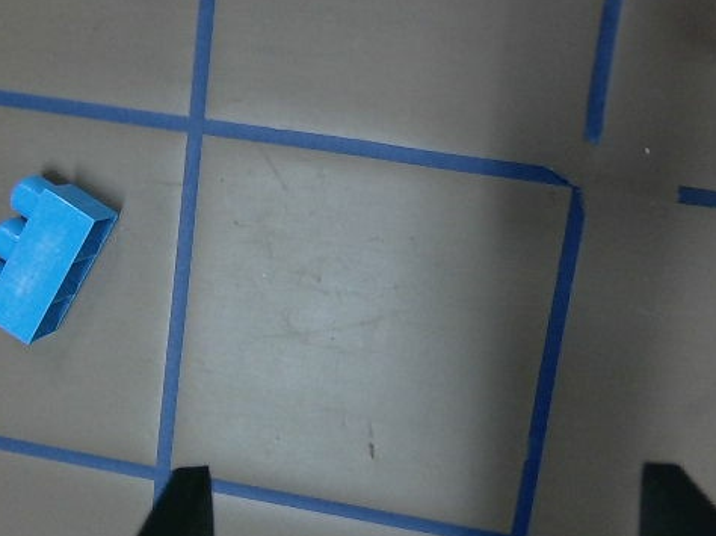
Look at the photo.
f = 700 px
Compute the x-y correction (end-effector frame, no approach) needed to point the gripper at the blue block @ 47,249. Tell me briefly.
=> Move the gripper 21.6 centimeters left and 1.1 centimeters up.
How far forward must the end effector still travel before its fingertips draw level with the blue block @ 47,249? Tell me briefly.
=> 27.1 centimeters ahead.
